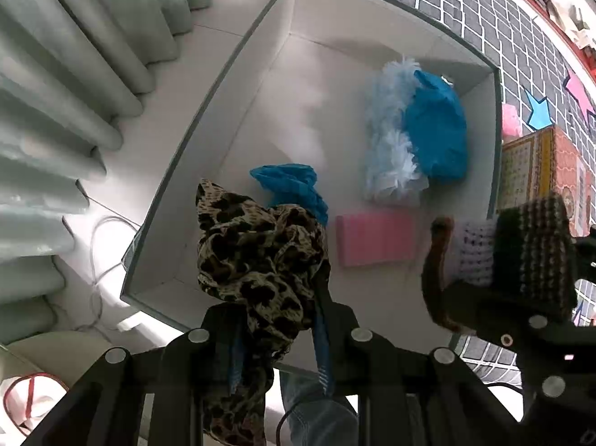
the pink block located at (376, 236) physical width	4.4 cm
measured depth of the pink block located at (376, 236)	22.4 cm
